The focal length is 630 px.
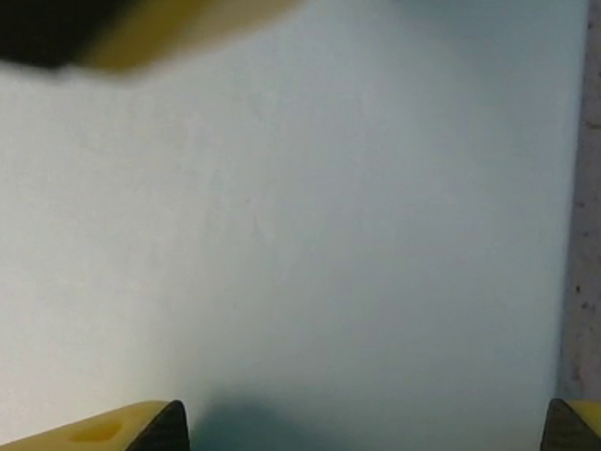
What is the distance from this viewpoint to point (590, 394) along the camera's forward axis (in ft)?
0.424

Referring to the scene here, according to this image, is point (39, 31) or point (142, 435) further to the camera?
point (142, 435)

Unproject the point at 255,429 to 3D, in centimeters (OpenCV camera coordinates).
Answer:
(-0.7, 3.4, 10.6)

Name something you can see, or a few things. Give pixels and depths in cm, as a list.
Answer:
- pale sheet (292,227): 11.1 cm

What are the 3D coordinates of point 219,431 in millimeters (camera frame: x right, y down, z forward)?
(-13, 34, 107)

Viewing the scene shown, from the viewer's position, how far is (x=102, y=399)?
0.368 feet

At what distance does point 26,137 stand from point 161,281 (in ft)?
0.135

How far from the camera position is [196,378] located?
10.9cm

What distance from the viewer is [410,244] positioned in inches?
4.19

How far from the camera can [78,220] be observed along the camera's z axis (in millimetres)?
120

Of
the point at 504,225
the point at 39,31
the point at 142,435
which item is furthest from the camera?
the point at 504,225

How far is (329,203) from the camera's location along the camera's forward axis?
111mm

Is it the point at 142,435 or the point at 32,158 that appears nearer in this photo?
the point at 142,435

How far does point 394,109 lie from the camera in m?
0.111

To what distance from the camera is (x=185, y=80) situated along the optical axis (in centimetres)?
12.1

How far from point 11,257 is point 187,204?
1.37 inches

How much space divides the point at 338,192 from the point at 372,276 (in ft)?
0.053

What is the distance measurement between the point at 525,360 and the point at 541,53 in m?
0.054
